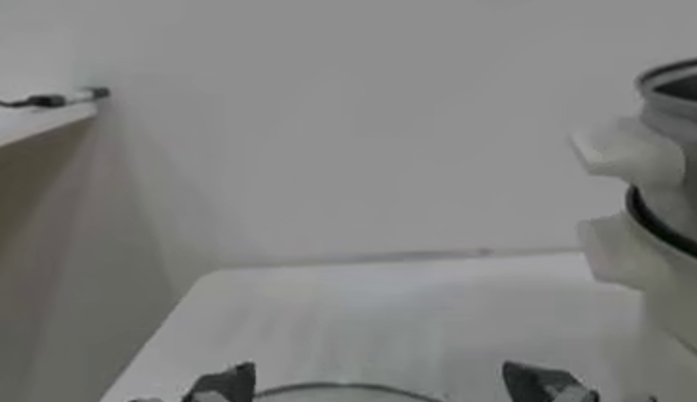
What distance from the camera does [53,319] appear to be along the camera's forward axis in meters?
0.800

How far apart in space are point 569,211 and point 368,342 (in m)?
0.283

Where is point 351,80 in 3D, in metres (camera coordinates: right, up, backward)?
(0.003, 0.128, -0.673)

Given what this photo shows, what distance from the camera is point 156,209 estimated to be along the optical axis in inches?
29.24

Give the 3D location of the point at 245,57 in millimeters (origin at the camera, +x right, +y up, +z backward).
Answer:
(-112, 155, -683)

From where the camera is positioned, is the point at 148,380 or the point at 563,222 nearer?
the point at 148,380

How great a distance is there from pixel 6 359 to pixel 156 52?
0.470 metres

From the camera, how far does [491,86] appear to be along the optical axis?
65.2 cm

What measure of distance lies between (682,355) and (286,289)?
16.32 inches

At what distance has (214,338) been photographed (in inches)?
22.21

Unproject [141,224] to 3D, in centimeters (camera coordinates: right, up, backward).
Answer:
(-25.1, -2.9, -75.0)

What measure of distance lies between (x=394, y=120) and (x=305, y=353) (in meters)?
0.277

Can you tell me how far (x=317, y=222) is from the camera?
71.8 centimetres

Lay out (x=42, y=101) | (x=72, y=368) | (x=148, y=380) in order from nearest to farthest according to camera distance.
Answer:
(x=148, y=380)
(x=42, y=101)
(x=72, y=368)

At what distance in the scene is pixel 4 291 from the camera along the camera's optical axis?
79.9cm

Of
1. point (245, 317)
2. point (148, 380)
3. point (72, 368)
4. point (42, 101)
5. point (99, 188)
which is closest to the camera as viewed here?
point (148, 380)

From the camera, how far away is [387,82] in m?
0.668

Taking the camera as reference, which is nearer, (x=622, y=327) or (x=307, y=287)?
(x=622, y=327)

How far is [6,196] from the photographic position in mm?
764

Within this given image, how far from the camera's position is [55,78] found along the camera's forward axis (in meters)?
0.723

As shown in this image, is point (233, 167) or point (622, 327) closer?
point (622, 327)

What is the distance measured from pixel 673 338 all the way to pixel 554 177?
1.183ft

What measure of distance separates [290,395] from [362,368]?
0.225ft
